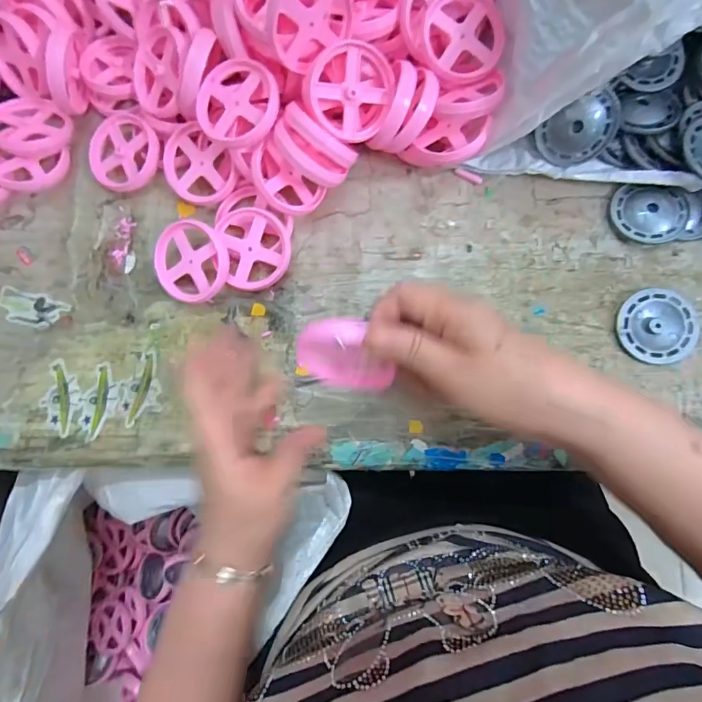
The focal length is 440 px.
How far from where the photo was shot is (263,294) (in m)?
0.372

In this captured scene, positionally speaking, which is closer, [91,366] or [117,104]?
[91,366]

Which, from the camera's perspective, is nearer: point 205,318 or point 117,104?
point 205,318

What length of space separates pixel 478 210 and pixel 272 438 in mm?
253

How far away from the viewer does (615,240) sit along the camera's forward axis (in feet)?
1.174

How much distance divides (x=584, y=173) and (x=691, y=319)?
141mm

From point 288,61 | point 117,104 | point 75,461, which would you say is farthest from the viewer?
point 117,104

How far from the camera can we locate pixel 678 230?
0.346m

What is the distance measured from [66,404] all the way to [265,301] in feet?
0.607

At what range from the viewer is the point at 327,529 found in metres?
0.363

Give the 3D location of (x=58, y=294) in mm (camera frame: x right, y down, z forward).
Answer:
(-253, -49, 385)

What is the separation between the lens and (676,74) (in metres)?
0.352

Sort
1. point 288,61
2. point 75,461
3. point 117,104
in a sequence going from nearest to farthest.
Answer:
point 288,61
point 75,461
point 117,104

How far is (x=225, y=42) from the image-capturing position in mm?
333

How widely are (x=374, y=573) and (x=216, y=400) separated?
6.25 inches

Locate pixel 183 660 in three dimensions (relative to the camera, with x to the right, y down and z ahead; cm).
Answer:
(-10.2, 18.9, 27.0)

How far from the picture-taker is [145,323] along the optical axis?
0.375 meters

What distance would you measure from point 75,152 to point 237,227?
0.176 m

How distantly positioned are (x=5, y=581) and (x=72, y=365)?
18.6cm

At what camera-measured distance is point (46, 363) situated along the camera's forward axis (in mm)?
376

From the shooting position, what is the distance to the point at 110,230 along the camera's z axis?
0.388m

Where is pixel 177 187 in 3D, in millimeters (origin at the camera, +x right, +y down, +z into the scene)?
(-146, -138, 375)

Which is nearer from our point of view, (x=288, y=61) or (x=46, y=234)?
(x=288, y=61)
